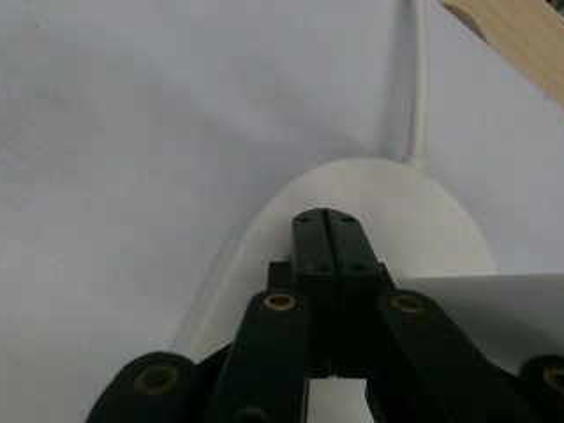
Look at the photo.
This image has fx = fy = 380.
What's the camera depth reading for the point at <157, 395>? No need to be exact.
about 5 centimeters
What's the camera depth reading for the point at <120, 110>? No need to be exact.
about 13 centimeters
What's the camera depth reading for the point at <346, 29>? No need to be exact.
about 17 centimeters
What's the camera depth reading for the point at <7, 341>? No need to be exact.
about 11 centimeters
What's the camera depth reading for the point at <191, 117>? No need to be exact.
about 14 centimeters
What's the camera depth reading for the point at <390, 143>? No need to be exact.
about 16 centimeters
